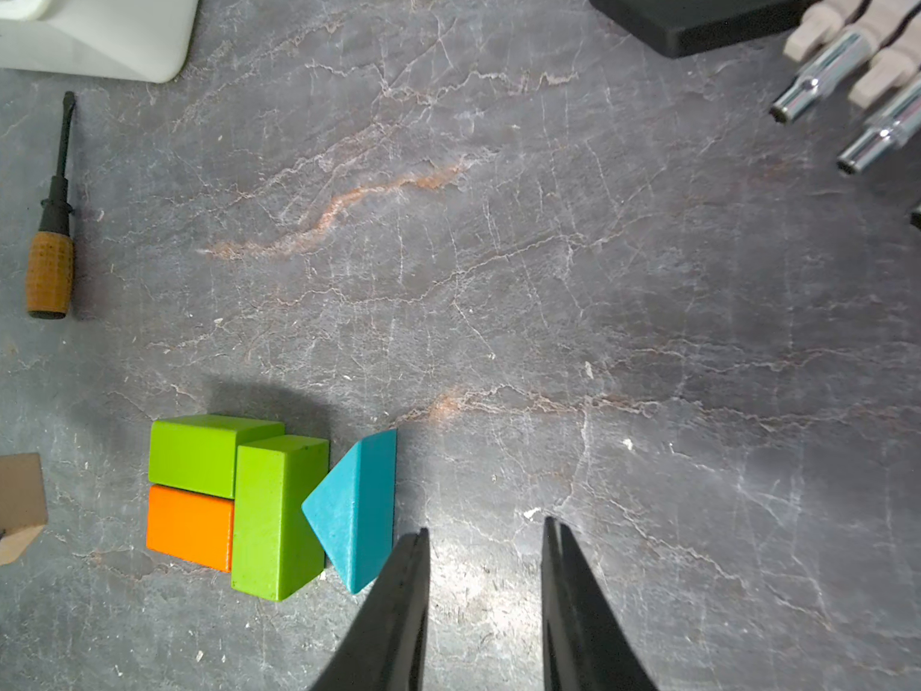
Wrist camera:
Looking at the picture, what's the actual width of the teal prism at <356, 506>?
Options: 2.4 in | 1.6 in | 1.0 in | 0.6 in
1.6 in
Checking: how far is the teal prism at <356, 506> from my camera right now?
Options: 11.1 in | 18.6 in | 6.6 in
6.6 in
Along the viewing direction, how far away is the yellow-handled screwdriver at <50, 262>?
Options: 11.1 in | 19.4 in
11.1 in
